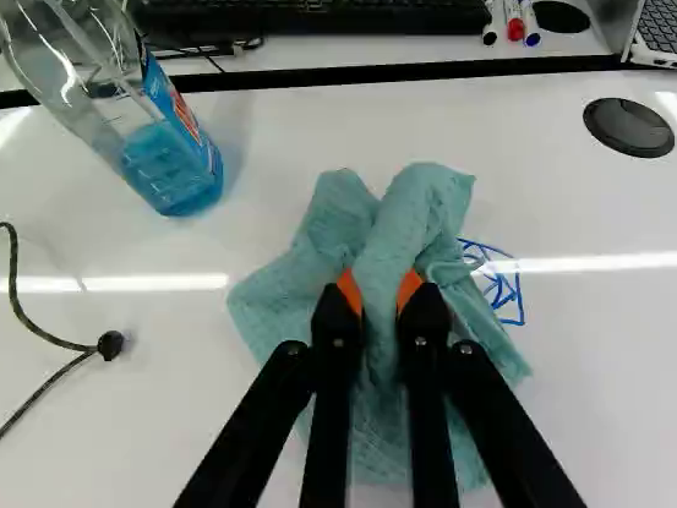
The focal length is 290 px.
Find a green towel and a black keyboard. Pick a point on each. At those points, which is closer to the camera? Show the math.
Green towel: pixel (348, 229), depth ≈ 20.0 cm
Black keyboard: pixel (203, 12), depth ≈ 35.0 cm
Depths: 20.0 < 35.0
Closer: green towel
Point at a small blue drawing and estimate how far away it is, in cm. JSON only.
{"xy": [503, 290], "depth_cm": 21.4}
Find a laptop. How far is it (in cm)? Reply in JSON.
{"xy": [664, 18], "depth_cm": 38.3}
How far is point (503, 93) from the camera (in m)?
0.33
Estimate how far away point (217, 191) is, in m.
0.25
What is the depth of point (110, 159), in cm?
18.3
